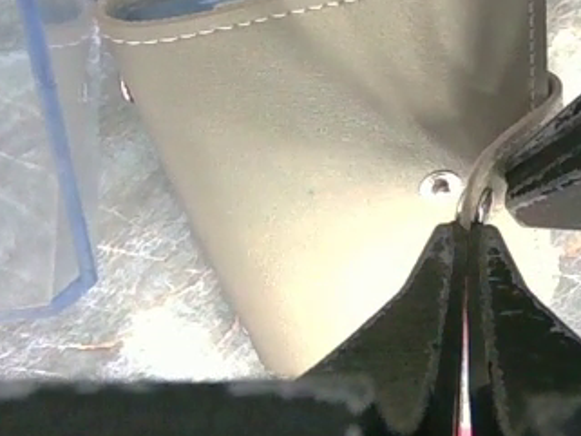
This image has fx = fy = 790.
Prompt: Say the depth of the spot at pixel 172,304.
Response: 20 centimeters.

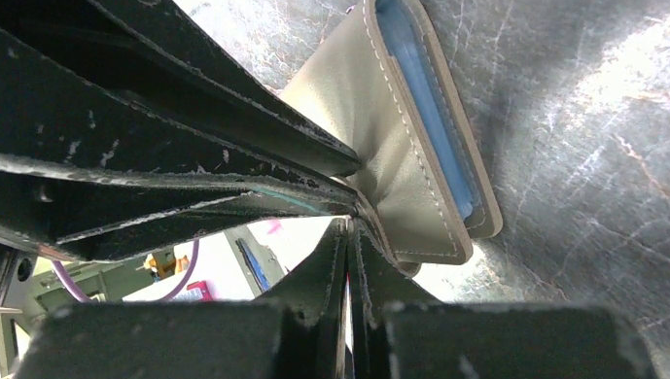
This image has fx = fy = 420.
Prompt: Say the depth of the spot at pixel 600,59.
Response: 8 centimeters.

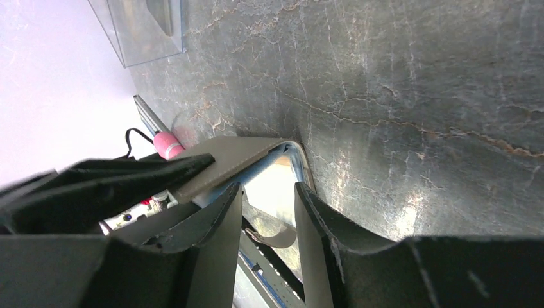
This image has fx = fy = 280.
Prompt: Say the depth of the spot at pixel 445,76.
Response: 9 centimeters.

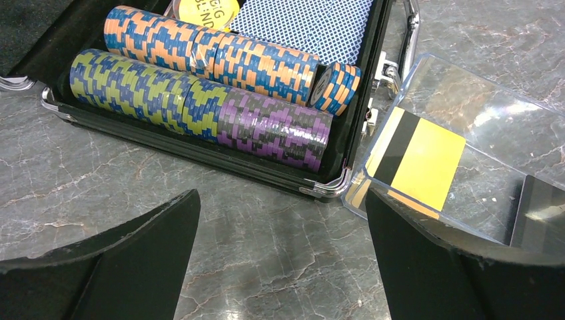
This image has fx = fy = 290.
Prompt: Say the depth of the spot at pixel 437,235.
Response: 9 centimeters.

